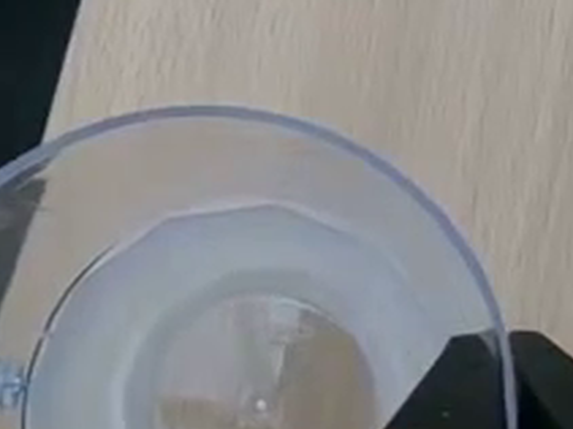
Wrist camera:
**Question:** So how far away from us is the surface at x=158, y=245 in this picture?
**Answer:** 0.149 meters

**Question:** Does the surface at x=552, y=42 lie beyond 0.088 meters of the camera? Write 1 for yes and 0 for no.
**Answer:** 1

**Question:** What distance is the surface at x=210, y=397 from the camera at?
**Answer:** 0.156 meters

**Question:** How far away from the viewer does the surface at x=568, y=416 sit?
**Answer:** 0.076 meters

